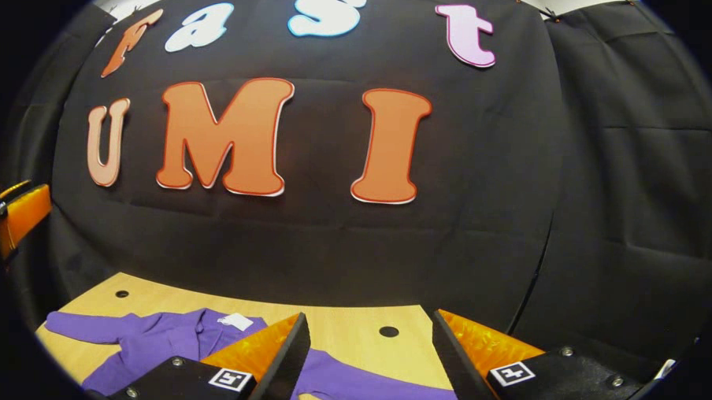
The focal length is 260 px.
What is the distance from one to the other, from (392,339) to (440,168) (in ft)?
1.672

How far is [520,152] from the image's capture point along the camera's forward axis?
59.9 cm

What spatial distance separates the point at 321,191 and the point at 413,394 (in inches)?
21.11

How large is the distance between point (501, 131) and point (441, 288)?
551 millimetres

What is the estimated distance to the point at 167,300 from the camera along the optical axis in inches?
21.50

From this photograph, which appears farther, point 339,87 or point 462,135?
point 462,135

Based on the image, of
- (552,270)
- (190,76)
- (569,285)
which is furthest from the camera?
(552,270)

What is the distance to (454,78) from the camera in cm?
54.2

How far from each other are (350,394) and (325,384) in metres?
0.055

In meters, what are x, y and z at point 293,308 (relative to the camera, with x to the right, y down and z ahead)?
(-0.189, 0.363, 0.677)

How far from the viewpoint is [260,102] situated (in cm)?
49.8

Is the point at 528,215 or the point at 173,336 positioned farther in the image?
the point at 528,215

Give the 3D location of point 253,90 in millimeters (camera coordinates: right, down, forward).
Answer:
(-232, -279, 490)

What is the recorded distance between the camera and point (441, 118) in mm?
563

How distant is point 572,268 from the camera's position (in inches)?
21.45

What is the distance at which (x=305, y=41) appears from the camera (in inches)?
19.07

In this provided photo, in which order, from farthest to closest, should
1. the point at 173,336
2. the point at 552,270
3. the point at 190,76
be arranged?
the point at 552,270
the point at 190,76
the point at 173,336

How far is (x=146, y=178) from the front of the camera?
0.504m

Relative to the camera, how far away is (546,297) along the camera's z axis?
60.7 cm

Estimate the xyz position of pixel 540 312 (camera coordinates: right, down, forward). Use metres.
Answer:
(0.627, 0.429, 0.613)

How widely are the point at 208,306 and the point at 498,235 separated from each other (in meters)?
0.881

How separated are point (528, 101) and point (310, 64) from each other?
0.614 m
